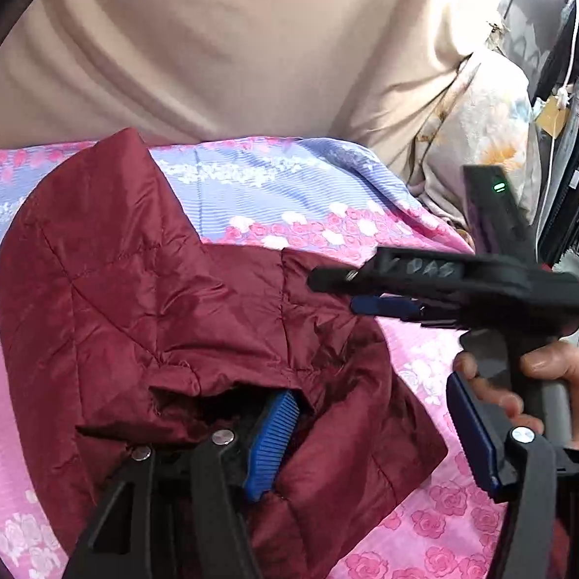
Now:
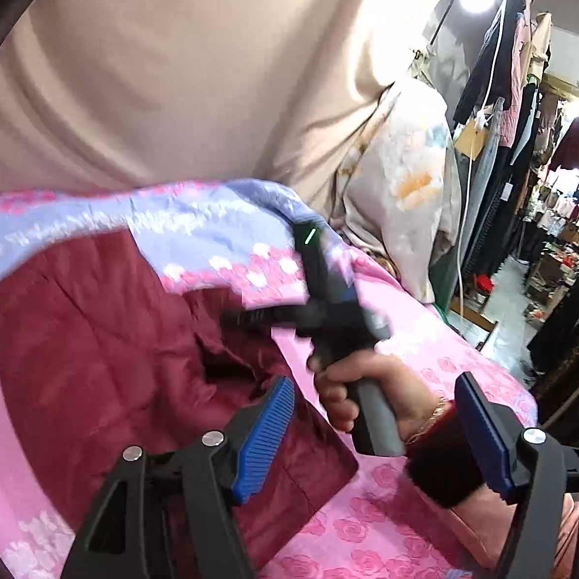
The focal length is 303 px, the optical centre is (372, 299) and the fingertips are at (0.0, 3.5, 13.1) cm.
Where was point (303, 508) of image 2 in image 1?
[387, 499]
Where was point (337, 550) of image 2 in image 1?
[411, 547]
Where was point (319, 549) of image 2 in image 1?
[391, 546]
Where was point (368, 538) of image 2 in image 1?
[445, 533]
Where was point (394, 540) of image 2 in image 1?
[471, 536]
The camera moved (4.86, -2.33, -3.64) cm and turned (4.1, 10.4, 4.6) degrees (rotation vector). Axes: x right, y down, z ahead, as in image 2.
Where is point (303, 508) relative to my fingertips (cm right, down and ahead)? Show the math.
In image 1: (387, 499)
Lens distortion: too large to triangulate
Estimated depth ≈ 21.0 cm
Right of the camera ≈ -5.9 cm
Down from the camera ≈ 17.9 cm
Offset = (right, down, depth) - fingertips = (-5.9, 17.9, 21.0) - (0.0, 3.5, 13.1) = (-5.9, 14.4, 7.9) cm
Would the fingertips close on that exact spot? no
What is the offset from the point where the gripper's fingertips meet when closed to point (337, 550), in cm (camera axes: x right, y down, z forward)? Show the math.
In image 1: (411, 547)
Lens distortion: too large to triangulate
Estimated depth ≈ 20.6 cm
Right of the camera ≈ -3.2 cm
Down from the camera ≈ 23.2 cm
Offset = (right, down, depth) - fingertips = (-3.2, 23.2, 20.6) - (0.0, 3.5, 13.1) = (-3.2, 19.7, 7.5) cm
Would the fingertips close on that exact spot? no
